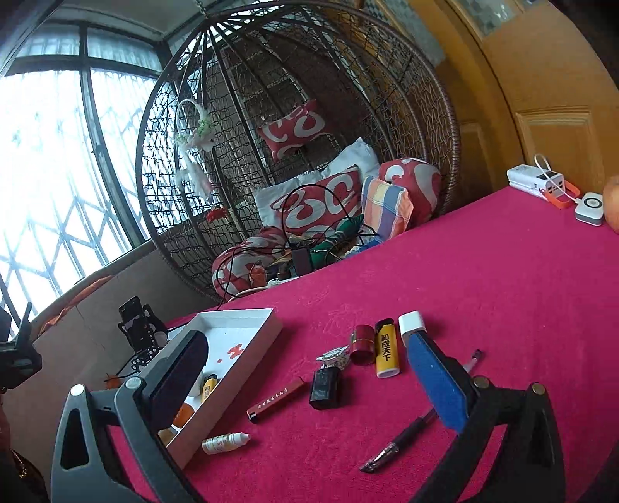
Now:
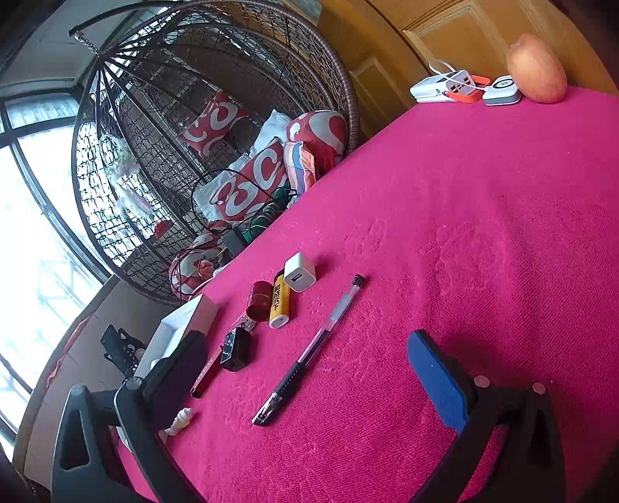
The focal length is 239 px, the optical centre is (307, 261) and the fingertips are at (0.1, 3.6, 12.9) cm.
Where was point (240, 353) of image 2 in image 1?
[336, 395]
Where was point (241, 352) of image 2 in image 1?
[337, 393]
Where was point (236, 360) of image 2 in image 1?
[331, 400]
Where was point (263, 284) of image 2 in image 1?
[368, 329]
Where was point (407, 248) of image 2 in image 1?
[516, 336]
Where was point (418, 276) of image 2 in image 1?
[525, 362]
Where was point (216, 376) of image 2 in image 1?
[288, 407]
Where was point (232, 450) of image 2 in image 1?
[318, 491]
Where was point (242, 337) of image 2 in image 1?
[337, 378]
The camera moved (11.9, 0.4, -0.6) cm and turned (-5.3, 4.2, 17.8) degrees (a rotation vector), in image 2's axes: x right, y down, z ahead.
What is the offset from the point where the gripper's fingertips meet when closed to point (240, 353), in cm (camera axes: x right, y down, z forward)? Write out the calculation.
Match in image 1: (336, 395)
Lens distortion: too large to triangulate
Depth ≈ 22.9 cm
Right of the camera ≈ -7.0 cm
Down from the camera ≈ 9.7 cm
From the fingertips = (right, down, depth) - fingertips = (-7.0, 9.7, 22.9) - (0.1, 3.6, 12.9) = (-7.1, 6.1, 10.0) cm
Between the fingers? no
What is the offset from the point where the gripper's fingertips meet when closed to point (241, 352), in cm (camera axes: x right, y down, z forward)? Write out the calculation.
Match in image 1: (337, 393)
Lens distortion: too large to triangulate
Depth ≈ 23.2 cm
Right of the camera ≈ -6.9 cm
Down from the camera ≈ 9.6 cm
From the fingertips = (right, down, depth) - fingertips = (-6.9, 9.6, 23.2) - (0.1, 3.6, 12.9) = (-7.0, 6.0, 10.3) cm
Between the fingers? no
